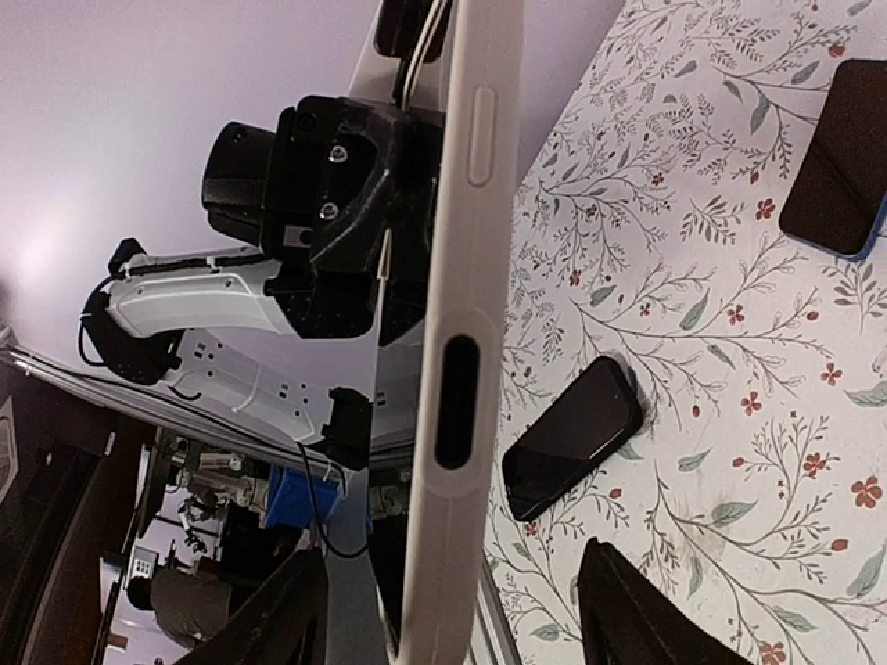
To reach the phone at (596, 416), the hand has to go right.
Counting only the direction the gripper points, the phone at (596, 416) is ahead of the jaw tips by 22.1 cm.
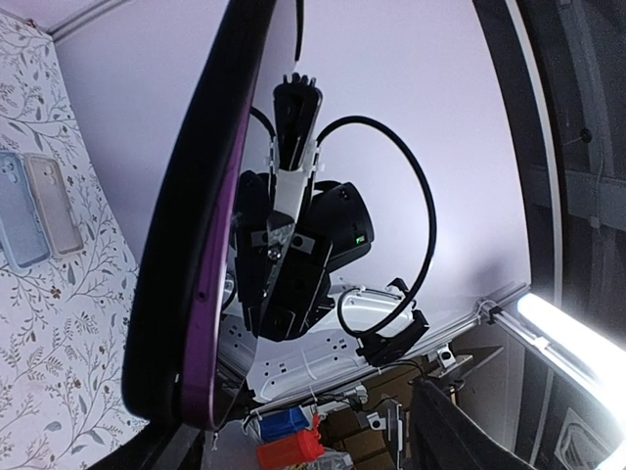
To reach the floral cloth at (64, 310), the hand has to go left.
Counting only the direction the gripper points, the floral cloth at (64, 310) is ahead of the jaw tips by 19.5 cm.
